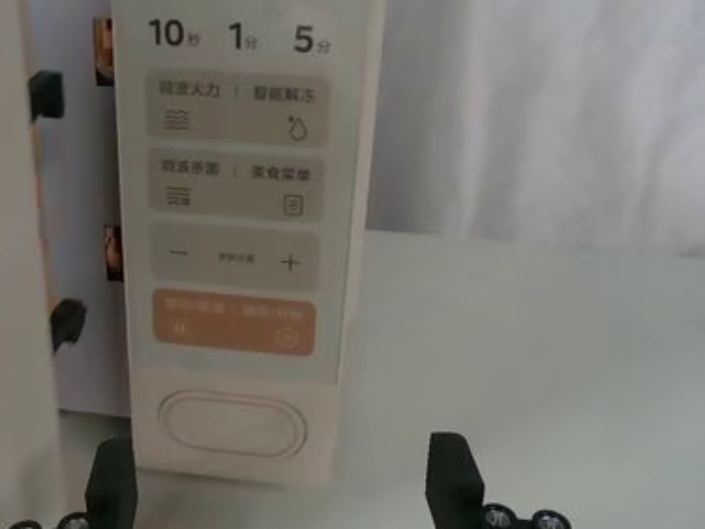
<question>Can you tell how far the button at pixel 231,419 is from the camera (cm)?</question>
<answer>about 28.4 centimeters</answer>
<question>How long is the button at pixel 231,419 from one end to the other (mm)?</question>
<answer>about 57 millimeters</answer>
